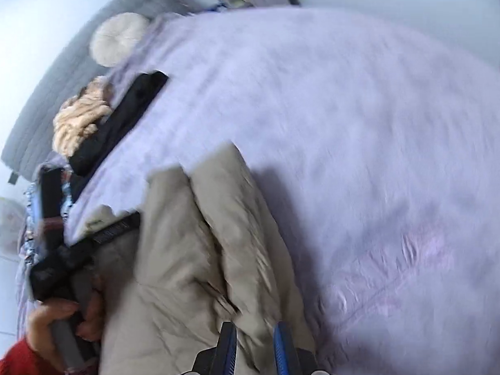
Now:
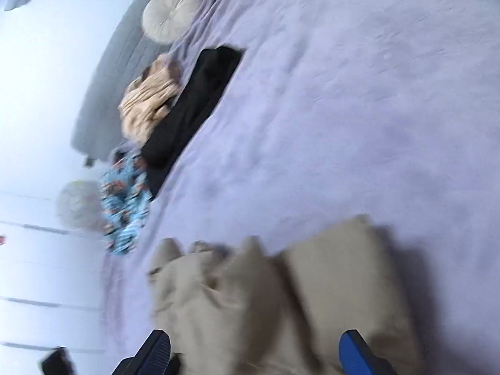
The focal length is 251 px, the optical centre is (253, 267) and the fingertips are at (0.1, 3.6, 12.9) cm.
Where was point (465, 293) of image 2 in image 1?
[304, 191]
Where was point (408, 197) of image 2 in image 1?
[265, 152]
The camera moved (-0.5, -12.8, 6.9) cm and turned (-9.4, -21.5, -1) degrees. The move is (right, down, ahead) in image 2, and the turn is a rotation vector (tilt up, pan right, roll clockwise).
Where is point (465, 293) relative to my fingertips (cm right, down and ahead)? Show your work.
Same point in image 1: (304, 191)
Lens distortion: too large to triangulate
Depth ≈ 12.3 cm
Right of the camera ≈ 14.2 cm
Down from the camera ≈ 1.8 cm
Offset = (right, down, depth) - fingertips = (14.2, 1.8, 12.3) - (0.1, 3.6, 12.9) = (14.1, -1.8, -0.6) cm
Between the fingers? no
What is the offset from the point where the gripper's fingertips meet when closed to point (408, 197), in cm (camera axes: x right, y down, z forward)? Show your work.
Same point in image 1: (265, 152)
Lens distortion: large, but it mostly cancels out here
Corrected for the turn = (265, 152) rotated by (9.4, 21.5, 1) degrees = (376, 83)
Shift in y = 83 - 197 = -114 px
Pixels from centre = 83 - 267 = -184 px
Depth = (focal length · move down - pixels from centre · move ahead) / shift = (251 · (-12.8) - (-184) · 6.9) / (-114) = (-3212.8 - (-1269.6)) / (-114) = -1943.2 / (-114) = 17.0 cm
Right of the camera ≈ 12.7 cm
Down from the camera ≈ -5.6 cm
Offset = (right, down, depth) - fingertips = (12.7, -5.6, 17.0) - (0.1, 3.6, 12.9) = (12.6, -9.2, 4.1) cm
Between the fingers? no
